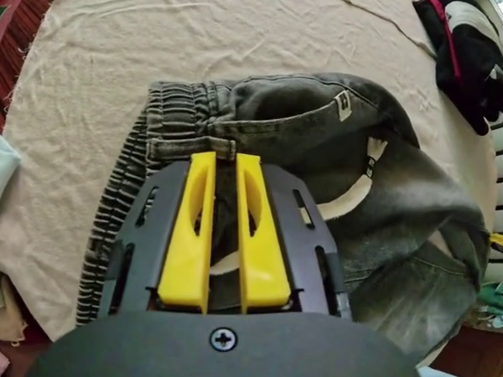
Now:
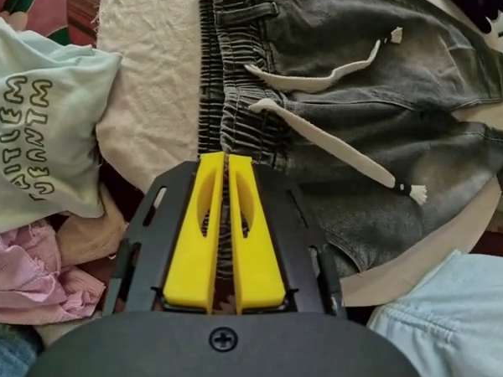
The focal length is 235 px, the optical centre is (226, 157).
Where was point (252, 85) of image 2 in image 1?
hidden
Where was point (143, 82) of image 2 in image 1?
[40, 194]
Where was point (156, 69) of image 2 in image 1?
[56, 181]
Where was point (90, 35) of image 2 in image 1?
[1, 113]
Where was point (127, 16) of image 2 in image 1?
[41, 98]
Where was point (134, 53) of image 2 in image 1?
[37, 152]
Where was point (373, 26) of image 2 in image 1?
[353, 153]
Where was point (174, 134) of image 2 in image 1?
[65, 267]
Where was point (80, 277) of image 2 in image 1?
out of view
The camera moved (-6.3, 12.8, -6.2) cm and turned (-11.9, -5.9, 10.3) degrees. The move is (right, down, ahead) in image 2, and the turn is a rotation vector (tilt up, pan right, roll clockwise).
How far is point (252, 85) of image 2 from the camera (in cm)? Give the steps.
In image 1: hidden, so can't triangulate
Depth ≈ 28.3 cm
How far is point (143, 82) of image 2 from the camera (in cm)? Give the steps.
In image 1: (40, 194)
Lens distortion: too large to triangulate
Depth ≈ 29.4 cm
